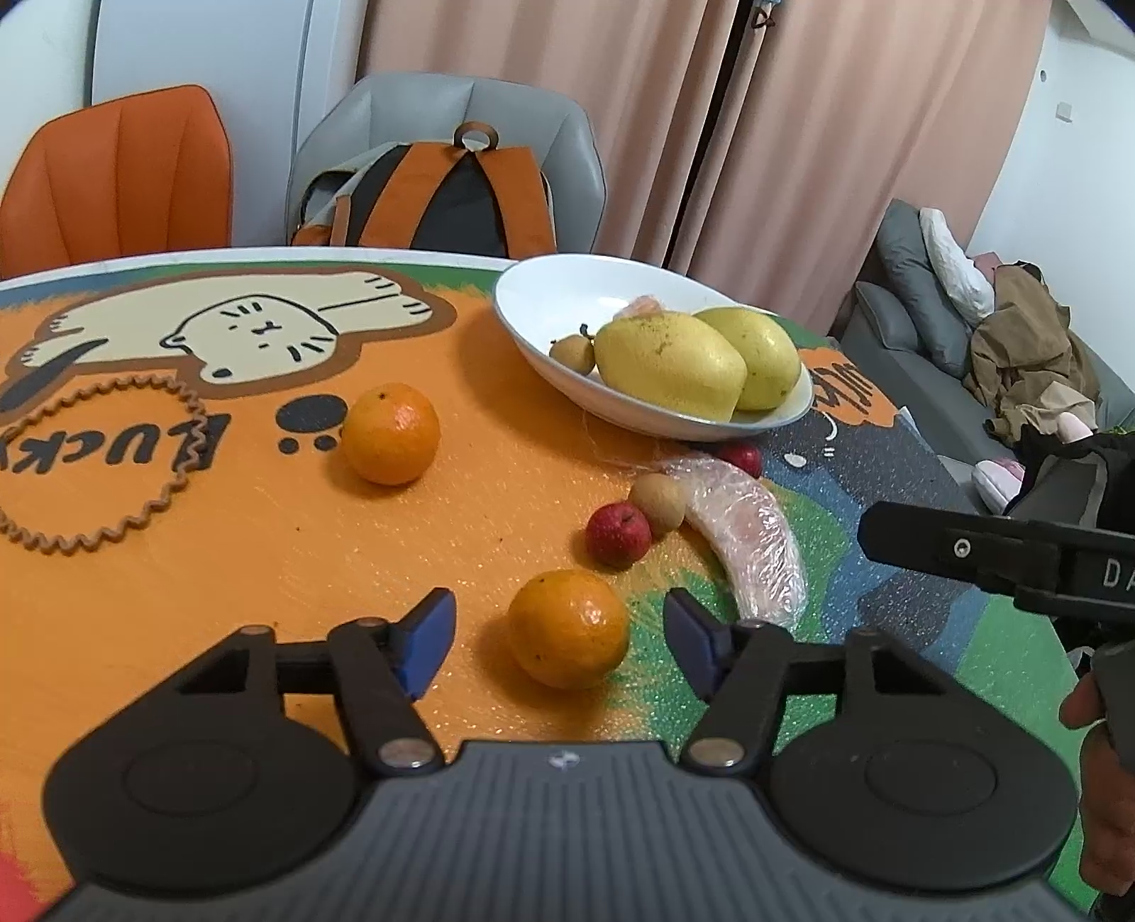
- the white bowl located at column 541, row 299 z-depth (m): 0.330
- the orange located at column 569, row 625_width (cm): 3.7
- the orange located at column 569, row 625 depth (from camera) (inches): 5.9
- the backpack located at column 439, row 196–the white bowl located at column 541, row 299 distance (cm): 39.2
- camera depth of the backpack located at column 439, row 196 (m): 0.602
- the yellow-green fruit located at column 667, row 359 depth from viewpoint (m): 0.241
